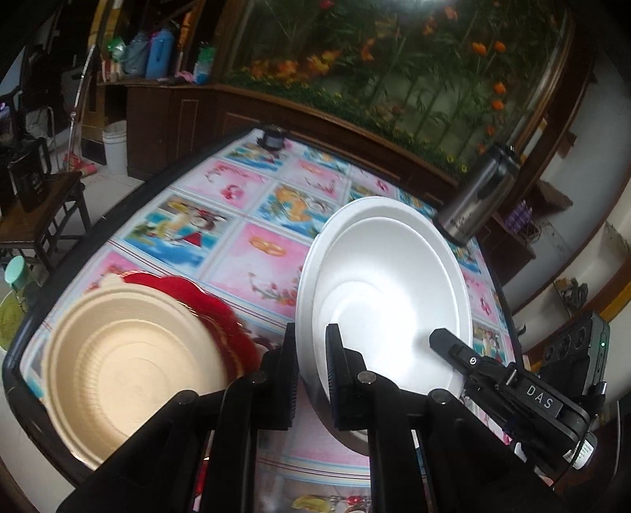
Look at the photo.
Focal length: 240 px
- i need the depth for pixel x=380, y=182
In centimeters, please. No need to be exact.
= 63
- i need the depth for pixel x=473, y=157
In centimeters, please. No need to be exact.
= 114
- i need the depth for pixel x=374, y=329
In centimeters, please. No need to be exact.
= 16
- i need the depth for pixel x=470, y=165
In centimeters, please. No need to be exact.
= 118
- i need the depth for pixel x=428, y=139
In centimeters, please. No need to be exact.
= 114
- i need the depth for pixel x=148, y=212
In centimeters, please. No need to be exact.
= 29
